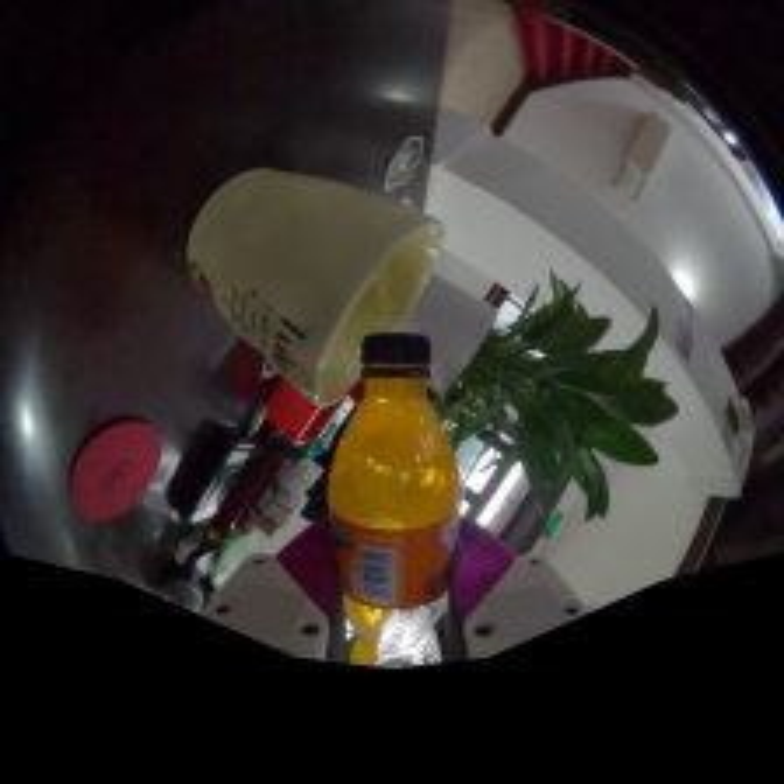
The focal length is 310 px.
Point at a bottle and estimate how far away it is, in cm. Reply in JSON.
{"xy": [397, 488], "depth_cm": 10.1}
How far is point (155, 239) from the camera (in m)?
0.084
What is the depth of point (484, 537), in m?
0.117
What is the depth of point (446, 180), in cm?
92.7
